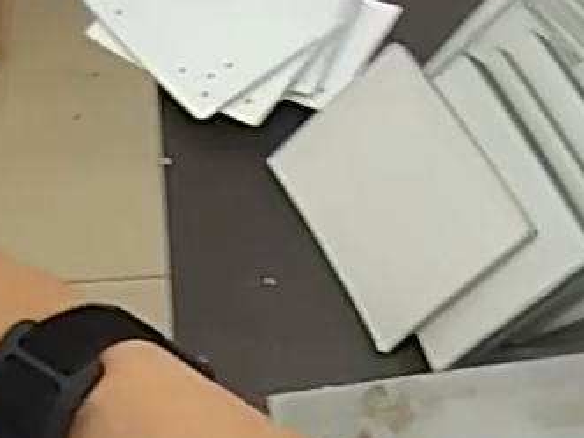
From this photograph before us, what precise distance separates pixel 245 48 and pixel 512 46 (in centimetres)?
13.1

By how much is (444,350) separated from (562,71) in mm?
132

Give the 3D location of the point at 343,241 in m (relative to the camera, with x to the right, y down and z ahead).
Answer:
(0.023, 0.010, 0.482)

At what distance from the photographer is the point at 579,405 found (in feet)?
1.390

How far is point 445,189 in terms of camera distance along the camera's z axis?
1.497 ft

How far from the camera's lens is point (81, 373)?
0.296 metres

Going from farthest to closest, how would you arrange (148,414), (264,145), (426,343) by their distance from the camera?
(264,145)
(426,343)
(148,414)

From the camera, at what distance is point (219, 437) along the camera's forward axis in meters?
0.275

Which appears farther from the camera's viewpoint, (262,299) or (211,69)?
(211,69)

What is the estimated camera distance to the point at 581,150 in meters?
0.448

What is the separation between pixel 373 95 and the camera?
19.00 inches

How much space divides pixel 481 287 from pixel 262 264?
0.101 meters

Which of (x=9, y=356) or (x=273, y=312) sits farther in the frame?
(x=273, y=312)

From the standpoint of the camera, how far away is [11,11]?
182.1 centimetres

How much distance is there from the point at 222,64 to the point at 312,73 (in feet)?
0.143

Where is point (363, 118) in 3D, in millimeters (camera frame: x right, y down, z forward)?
(32, -45, 485)

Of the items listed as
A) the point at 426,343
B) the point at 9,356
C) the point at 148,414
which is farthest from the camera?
the point at 426,343

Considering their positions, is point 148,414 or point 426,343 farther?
point 426,343

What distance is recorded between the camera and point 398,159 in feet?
1.544

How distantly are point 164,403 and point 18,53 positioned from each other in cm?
163.6

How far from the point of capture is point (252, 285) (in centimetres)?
47.9

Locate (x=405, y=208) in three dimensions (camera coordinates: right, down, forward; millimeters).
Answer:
(49, -5, 466)

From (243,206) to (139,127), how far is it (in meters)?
1.235
